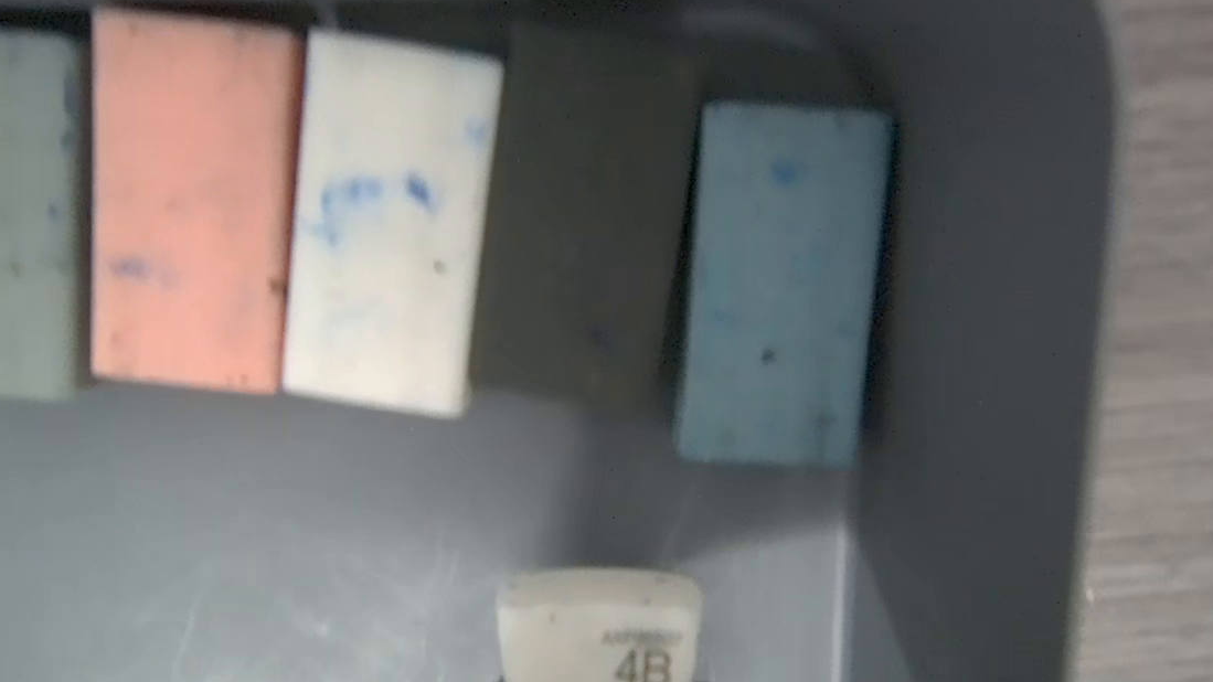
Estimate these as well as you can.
[request] In a left-right flipped copy of this picture, which side would the white eraser located at [397, 121] be on relative to the blue eraser located at [788, 163], right or left?
[reply] Right.
[request] In an upside-down mirrored copy of this picture, flipped only top to bottom, which half holds the part of the dark grey storage box located at [30, 678]: right or left?
[reply] Left.
[request] Suppose this photo were printed on window glass so it reads correctly from indoors. Seen from outdoors, is the blue eraser located at [788, 163] to the left or right of the white eraser located at [397, 121]?
[reply] Left.
[request] Suppose the image is mirrored so that its top and bottom trade places. Is the dark grey storage box located at [30, 678] then on the right or left side?
[reply] Left.
